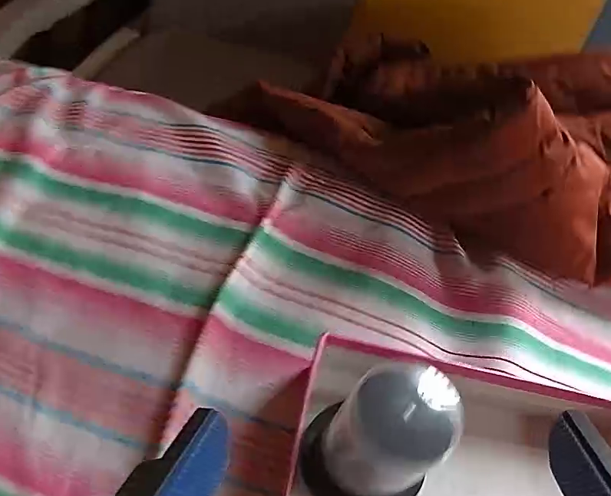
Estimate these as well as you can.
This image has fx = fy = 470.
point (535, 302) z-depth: 28 cm.
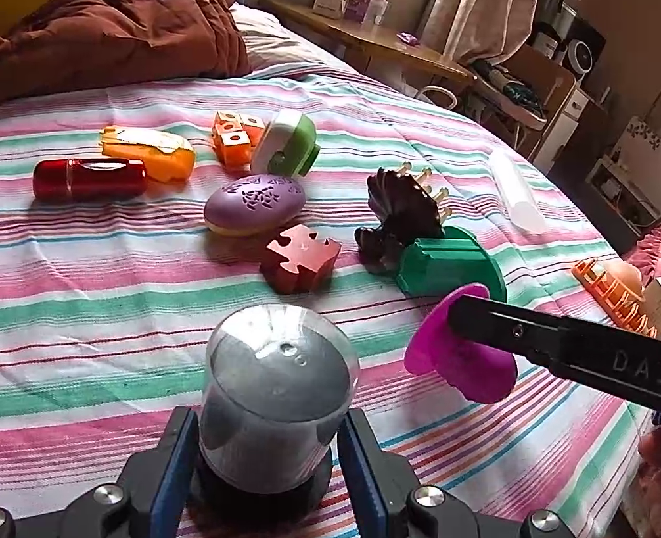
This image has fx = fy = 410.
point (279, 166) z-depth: 27 cm.
